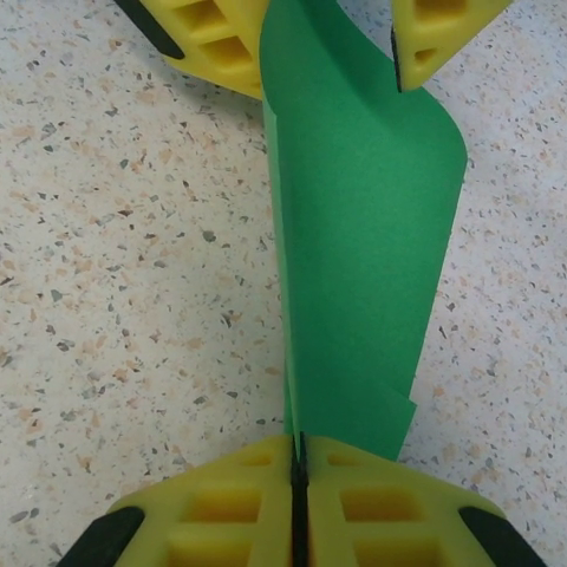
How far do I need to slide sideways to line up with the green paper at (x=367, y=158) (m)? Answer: 0.023 right
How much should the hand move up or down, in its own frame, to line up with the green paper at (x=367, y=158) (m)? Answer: 0.043 up
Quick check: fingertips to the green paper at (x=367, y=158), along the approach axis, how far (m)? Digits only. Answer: 0.087
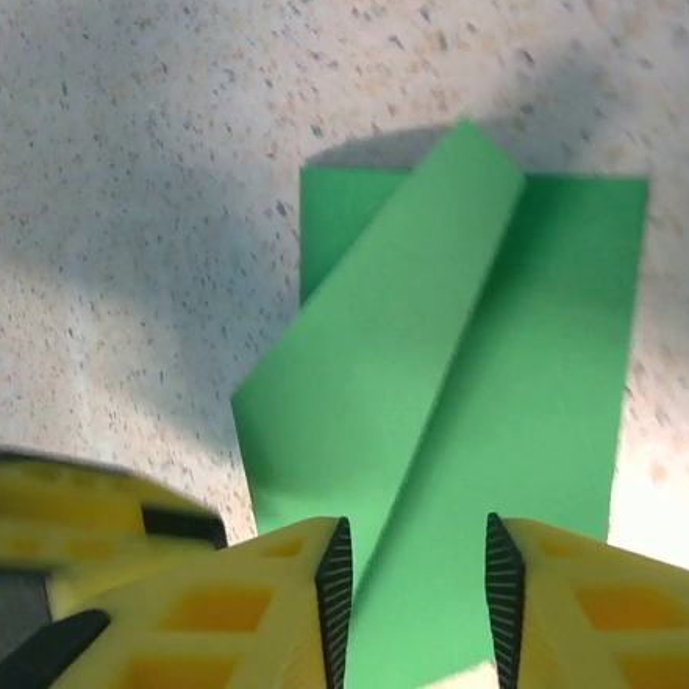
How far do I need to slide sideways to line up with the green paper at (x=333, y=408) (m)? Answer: 0.021 left
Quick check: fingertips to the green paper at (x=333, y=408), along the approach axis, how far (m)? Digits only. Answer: 0.058
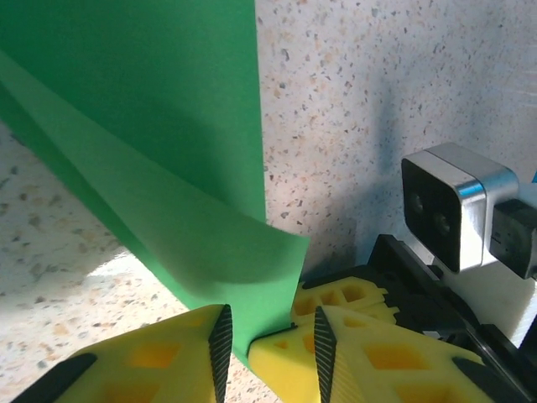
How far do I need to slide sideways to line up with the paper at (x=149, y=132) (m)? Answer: 0.038 left
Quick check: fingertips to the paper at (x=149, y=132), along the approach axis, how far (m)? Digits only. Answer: 0.029
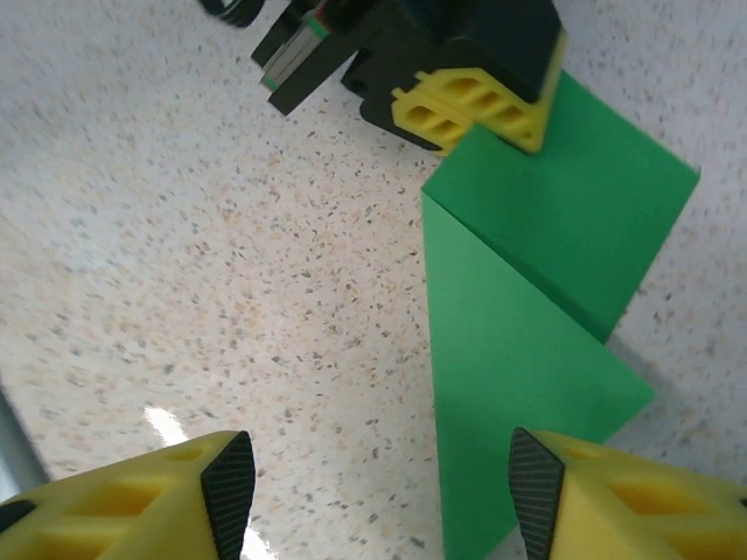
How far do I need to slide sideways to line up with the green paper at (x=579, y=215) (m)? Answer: 0.082 right
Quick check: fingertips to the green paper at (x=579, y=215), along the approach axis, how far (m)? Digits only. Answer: 0.112
